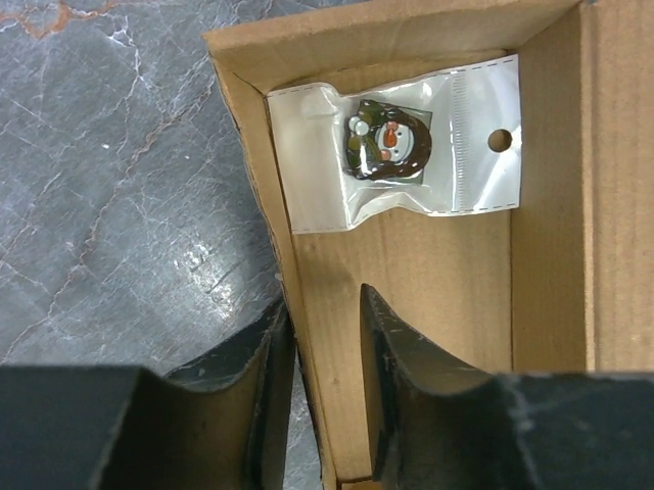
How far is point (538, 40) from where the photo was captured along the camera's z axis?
0.126m

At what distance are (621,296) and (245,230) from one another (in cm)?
12.8

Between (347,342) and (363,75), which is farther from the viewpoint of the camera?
(347,342)

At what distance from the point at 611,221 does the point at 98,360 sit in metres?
0.186

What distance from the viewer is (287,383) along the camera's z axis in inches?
4.35

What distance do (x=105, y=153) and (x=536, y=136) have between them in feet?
0.502

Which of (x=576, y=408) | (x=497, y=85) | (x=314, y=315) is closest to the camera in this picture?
(x=576, y=408)

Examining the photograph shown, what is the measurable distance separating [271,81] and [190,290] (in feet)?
0.277

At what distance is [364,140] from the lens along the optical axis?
142 millimetres

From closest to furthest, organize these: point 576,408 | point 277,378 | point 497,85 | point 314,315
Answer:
point 576,408 < point 277,378 < point 497,85 < point 314,315

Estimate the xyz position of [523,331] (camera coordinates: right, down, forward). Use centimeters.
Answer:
(7.6, 3.4, 15.8)

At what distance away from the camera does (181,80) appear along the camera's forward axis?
0.483ft

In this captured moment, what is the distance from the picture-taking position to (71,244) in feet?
0.490

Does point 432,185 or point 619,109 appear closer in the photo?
point 619,109

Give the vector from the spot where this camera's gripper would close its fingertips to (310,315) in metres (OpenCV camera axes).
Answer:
(-0.007, 0.009, 0.012)

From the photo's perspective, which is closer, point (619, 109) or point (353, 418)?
point (619, 109)

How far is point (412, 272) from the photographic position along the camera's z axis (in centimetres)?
16.1

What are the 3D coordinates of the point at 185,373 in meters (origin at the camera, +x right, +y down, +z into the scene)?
(-0.027, 0.023, 0.073)

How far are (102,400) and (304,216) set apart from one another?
119mm

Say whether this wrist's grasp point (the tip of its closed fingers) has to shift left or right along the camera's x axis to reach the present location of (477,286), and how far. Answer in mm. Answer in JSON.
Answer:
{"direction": "right", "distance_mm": 61}

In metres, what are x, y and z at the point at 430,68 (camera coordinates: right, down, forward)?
(0.035, -0.063, 0.143)

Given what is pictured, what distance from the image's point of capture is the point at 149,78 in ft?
0.478

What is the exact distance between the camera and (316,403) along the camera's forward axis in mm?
160

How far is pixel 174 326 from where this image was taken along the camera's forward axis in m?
0.159

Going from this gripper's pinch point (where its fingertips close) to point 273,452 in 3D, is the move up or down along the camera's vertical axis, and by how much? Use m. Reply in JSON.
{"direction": "down", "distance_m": 0.026}

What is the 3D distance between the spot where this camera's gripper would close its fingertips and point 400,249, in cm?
3.6
